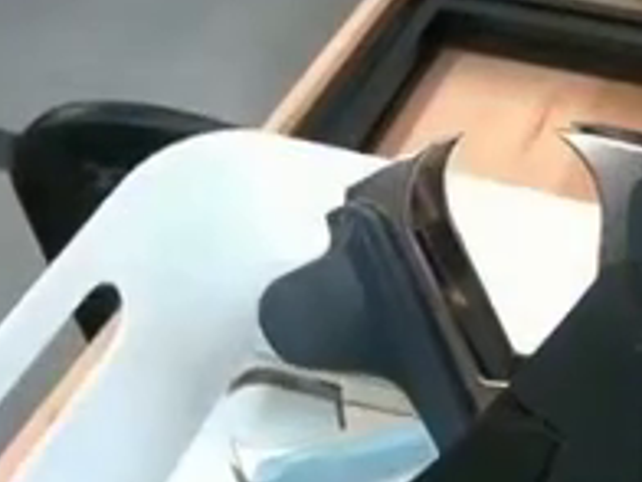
What is the distance between the camera and the white bin near (x=145, y=296)? Tell me briefly.
Answer: I'd estimate 27.3cm.
What is the distance between the camera and the point at (x=565, y=395)? Tell me briefly.
Answer: I'd estimate 7.5cm.
What is the distance between the camera and the point at (x=185, y=368)? Tell me briefly.
Answer: I'd estimate 28.8cm.
What is the distance between the camera and the point at (x=44, y=60)? Tell me briefly.
Answer: I'd estimate 190.5cm.
What is the distance between the camera and the point at (x=443, y=293)? Tell me briefly.
Answer: I'd estimate 13.5cm.
